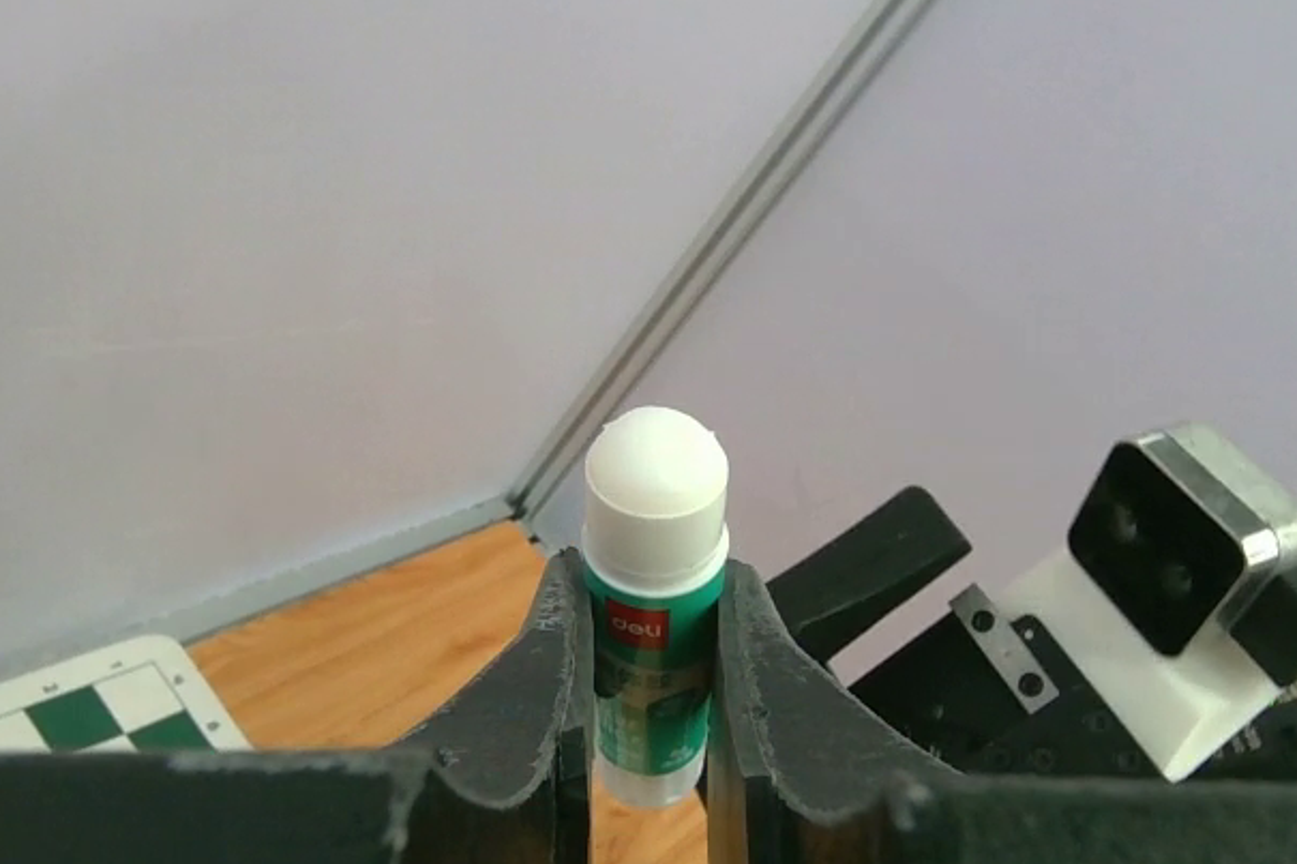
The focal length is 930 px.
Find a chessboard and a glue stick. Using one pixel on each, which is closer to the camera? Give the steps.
Chessboard: at (123, 699), depth ~ 53.8 cm
Glue stick: at (652, 532), depth ~ 11.0 cm
Compare the depths: 11.0 < 53.8
Answer: glue stick
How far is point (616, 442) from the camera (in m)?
0.113
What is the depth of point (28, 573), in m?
0.475
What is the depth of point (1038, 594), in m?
0.237
